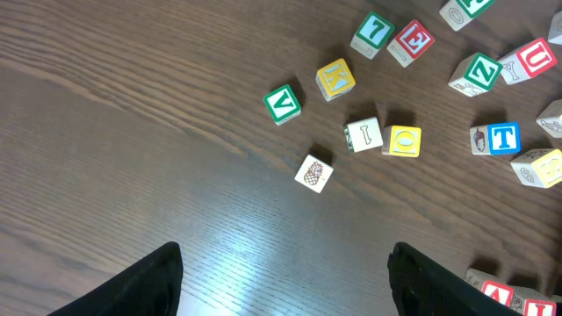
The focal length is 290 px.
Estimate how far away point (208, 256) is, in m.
0.33
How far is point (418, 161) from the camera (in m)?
0.32
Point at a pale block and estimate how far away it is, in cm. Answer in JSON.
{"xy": [314, 171], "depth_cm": 29.2}
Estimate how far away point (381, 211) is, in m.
0.32
